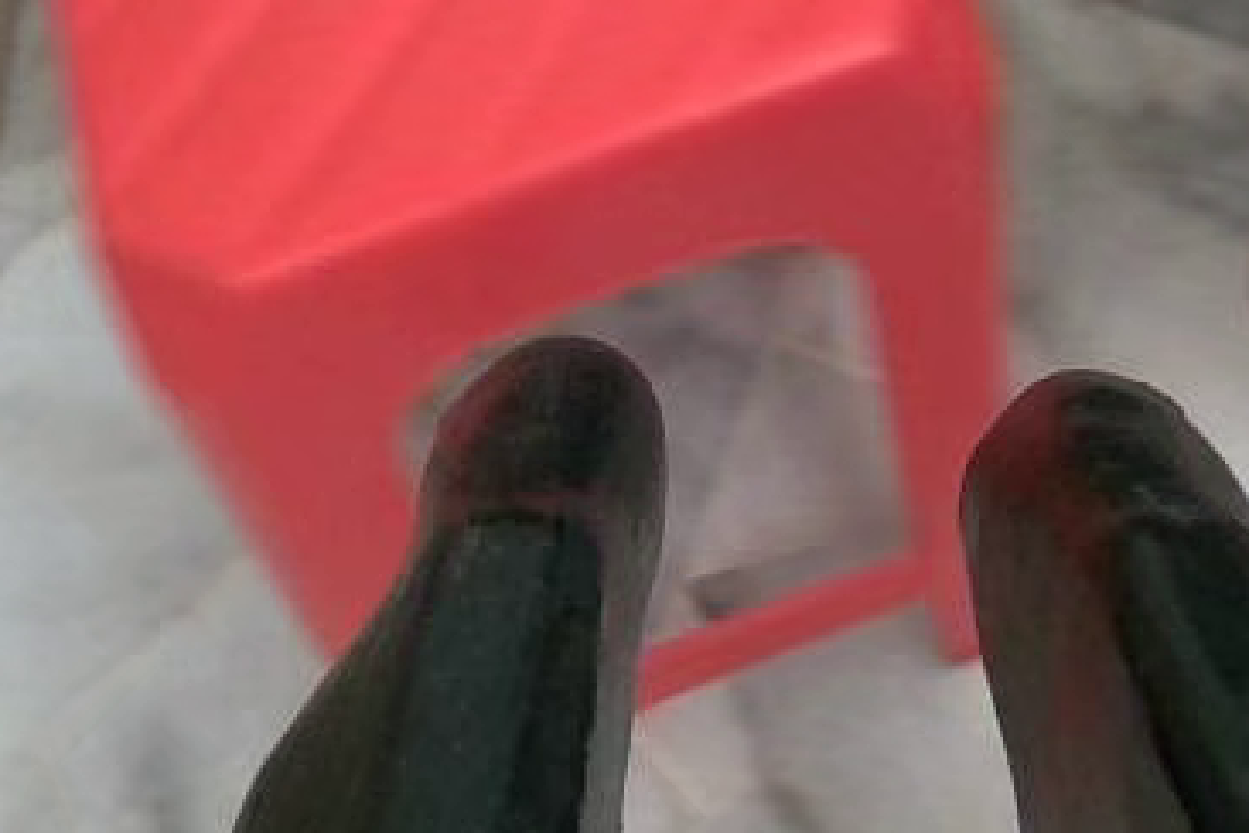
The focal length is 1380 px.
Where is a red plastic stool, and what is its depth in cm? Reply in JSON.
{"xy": [517, 76], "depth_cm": 39.0}
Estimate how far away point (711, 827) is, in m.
0.708
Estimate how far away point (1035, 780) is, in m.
0.089
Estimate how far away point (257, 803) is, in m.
0.066
